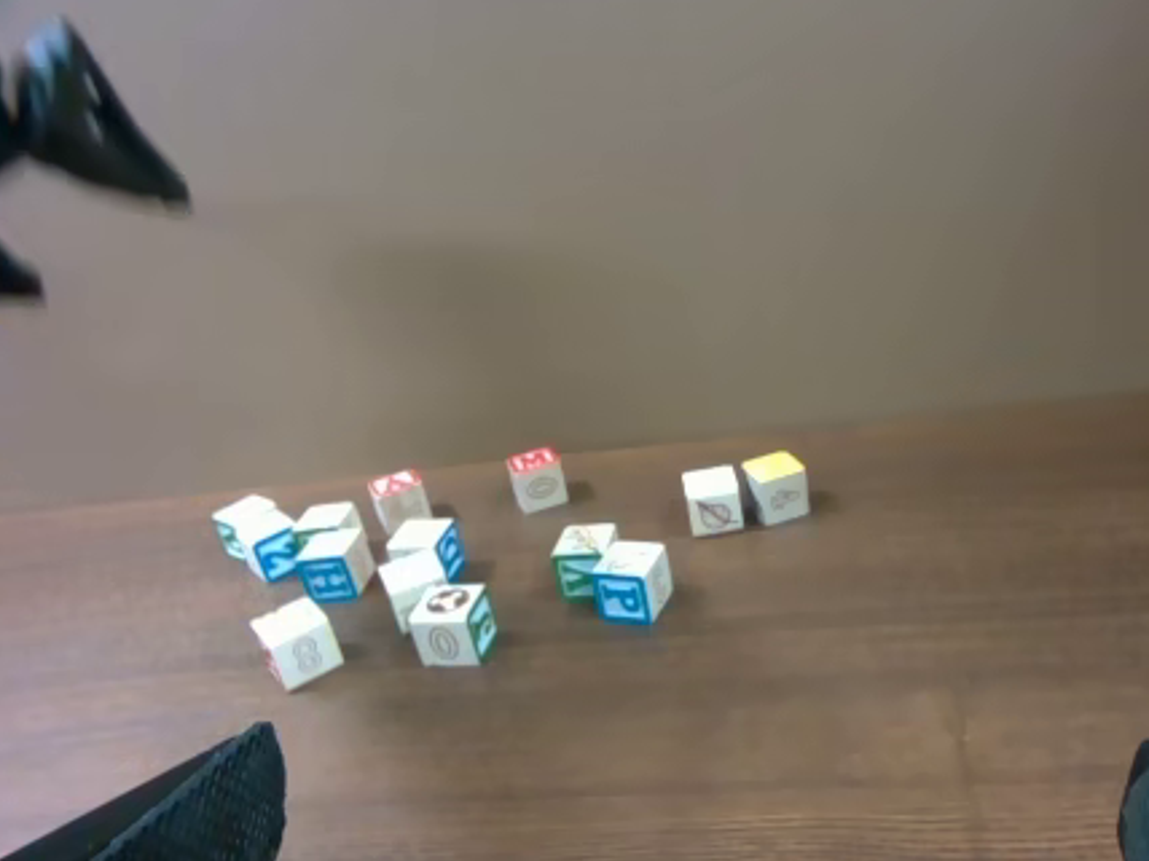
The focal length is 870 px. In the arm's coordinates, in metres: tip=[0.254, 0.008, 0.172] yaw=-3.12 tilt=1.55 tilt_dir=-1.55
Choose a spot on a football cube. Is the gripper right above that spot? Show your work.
Football cube: pixel (452, 623)
Where the gripper would land: below the image
Error right in the image ≈ -0.143 m
Error up in the image ≈ 0.270 m
Image right, in the arm's axes = (cos(yaw), sin(yaw)) = (cos(-3.12), sin(-3.12)) = (-1.000, -0.022)
Image up, in the arm's axes = (-sin(yaw), cos(yaw)) = (0.022, -1.000)
Move = error right * image right + error up * image up = -0.143 * (-1.000, -0.022) + 0.270 * (0.022, -1.000) = (0.149, -0.267) m
New position = tip + move = (0.254, 0.008) + (0.149, -0.267) = (0.403, -0.259) m
Length of the move = sqrt(0.149^2 + (-0.267)^2) = 0.306 m
Lined up (within 0.02 m)? 0.306 >= 0.02, so no
